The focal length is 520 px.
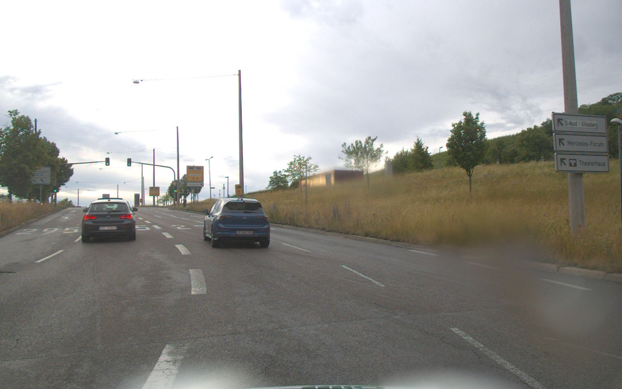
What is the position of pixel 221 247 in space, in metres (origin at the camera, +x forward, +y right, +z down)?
(15.04, -2.74, 1.54)

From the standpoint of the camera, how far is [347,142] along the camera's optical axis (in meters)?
44.0

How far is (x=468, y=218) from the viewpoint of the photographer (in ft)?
65.5

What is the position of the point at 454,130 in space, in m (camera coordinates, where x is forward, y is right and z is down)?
(33.17, 8.80, -3.66)

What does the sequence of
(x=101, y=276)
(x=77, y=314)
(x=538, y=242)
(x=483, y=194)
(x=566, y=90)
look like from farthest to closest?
(x=483, y=194) → (x=566, y=90) → (x=538, y=242) → (x=101, y=276) → (x=77, y=314)

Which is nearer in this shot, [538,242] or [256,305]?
[256,305]

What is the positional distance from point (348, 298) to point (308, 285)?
4.42ft

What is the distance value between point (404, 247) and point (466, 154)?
1763 cm

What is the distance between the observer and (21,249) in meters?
16.1

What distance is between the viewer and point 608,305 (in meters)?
7.58

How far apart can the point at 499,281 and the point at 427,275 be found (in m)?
1.33

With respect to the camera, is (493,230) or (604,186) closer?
(493,230)

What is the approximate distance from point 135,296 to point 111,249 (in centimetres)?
834

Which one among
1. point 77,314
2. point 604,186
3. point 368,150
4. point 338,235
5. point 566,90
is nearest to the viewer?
point 77,314

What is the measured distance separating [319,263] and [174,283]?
12.0 feet

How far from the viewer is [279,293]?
833 centimetres

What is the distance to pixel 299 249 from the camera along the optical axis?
15.5 meters

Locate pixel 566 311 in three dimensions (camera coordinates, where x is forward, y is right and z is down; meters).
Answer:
(7.08, 3.39, 1.55)

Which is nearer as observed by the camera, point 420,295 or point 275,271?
point 420,295

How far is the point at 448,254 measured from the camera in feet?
49.3

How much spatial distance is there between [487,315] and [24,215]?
31.8m

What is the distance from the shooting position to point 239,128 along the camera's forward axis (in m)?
45.1

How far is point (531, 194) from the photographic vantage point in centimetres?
3049
